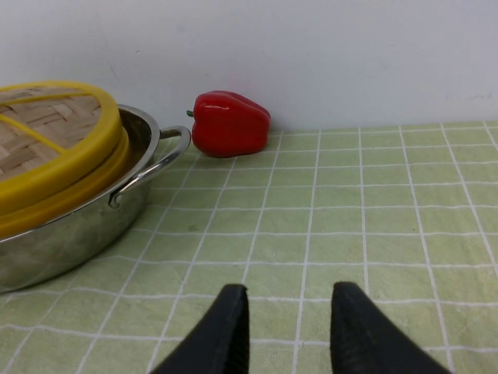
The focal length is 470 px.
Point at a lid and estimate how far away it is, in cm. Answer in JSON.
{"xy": [8, 145], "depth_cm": 33.7}
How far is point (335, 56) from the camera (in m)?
0.469
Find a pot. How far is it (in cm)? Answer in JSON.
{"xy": [60, 244], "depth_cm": 31.5}
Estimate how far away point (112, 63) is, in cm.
50.6
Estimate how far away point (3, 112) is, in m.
0.374
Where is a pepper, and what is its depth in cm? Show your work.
Position in the image: (229, 125)
Opposite edges: (192, 128), (270, 116)
Apparent size = √((270 - 192)² + (128 - 116)²) = 79 px
True size ≈ 7.9 cm
Distance from the camera = focal length × true size / apparent size = 470 × 7.9 / 79 = 47.0 cm
